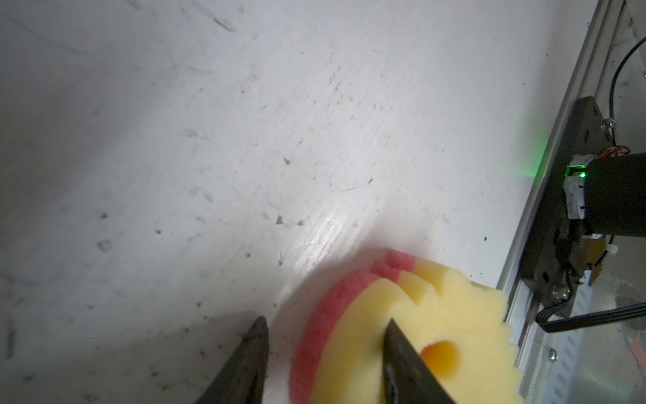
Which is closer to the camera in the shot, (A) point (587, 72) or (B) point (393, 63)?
(B) point (393, 63)

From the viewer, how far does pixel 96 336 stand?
0.247 feet

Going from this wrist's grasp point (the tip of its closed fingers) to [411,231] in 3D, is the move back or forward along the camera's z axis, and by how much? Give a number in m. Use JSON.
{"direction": "forward", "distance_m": 0.037}

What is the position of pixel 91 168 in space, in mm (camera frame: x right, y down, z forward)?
(-77, -9, 76)

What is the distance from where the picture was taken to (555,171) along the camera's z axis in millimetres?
203

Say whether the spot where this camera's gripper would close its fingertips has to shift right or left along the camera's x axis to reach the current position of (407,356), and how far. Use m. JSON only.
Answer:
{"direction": "right", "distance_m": 0.028}

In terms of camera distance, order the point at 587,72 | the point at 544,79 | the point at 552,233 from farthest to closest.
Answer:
the point at 587,72
the point at 544,79
the point at 552,233

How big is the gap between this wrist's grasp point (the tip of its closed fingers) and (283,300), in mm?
20

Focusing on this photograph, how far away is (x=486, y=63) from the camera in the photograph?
0.167m

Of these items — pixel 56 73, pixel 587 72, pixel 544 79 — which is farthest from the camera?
pixel 587 72

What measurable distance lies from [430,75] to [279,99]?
0.324 feet

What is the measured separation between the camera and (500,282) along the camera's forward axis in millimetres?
172

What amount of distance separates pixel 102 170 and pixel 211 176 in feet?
0.109

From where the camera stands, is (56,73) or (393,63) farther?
(393,63)

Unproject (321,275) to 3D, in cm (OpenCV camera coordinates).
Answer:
(0.0, 3.5, 10.9)

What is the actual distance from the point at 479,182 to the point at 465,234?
3.8 centimetres

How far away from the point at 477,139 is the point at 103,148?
0.670 feet

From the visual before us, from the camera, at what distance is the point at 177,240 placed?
0.085 meters

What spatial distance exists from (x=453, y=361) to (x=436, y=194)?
8.2cm

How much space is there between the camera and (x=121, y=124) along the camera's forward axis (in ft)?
0.260

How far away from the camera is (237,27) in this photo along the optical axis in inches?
3.78

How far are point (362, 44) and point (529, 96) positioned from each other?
0.172 metres

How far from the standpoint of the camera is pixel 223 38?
3.68 inches

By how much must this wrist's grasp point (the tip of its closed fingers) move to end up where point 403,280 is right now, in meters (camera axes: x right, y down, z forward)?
(0.035, -0.018, 0.002)

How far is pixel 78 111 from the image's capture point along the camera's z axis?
0.245 feet

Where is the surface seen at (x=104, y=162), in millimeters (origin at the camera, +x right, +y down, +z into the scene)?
(-74, -11, 77)
